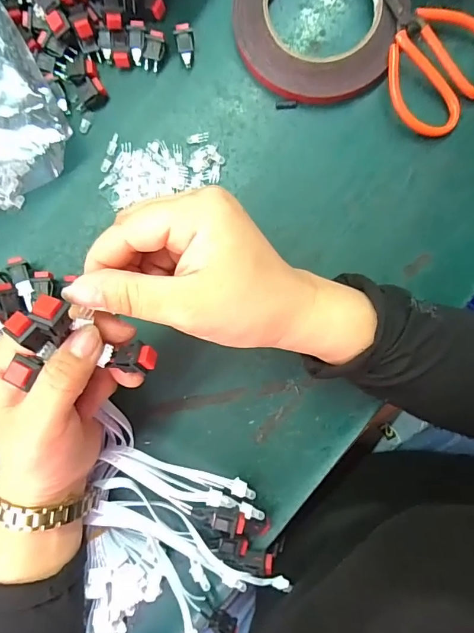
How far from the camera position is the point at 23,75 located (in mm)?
281

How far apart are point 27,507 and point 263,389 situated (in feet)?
0.522

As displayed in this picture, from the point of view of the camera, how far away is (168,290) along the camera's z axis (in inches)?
7.55

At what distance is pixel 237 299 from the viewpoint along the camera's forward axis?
0.192 metres

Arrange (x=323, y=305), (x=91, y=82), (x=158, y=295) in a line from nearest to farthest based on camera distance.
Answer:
(x=158, y=295)
(x=323, y=305)
(x=91, y=82)

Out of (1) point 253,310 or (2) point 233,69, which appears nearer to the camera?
(1) point 253,310

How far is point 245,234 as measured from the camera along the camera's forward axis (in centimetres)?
19.3

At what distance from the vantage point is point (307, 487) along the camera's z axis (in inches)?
11.91

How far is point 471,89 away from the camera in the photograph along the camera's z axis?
11.98 inches

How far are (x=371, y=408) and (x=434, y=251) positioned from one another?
12.3cm

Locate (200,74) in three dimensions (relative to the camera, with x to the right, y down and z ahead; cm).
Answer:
(-2.7, -17.6, 31.1)

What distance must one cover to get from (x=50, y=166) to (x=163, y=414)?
0.193 m

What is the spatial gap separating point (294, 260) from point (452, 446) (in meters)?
0.264

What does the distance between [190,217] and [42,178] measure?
17.8 centimetres

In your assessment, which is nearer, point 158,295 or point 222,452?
point 158,295

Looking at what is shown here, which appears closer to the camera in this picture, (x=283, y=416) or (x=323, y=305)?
(x=323, y=305)

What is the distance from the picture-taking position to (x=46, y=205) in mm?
309

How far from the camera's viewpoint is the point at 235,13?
301 mm

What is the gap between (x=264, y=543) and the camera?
0.294 meters

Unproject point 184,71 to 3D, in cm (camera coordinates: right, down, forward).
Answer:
(-3.8, -17.8, 31.2)

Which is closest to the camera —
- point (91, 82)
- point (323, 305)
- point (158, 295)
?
point (158, 295)

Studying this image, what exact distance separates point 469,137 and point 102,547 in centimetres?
38.2

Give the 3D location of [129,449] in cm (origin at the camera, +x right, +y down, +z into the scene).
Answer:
(-6.9, 8.6, 27.7)
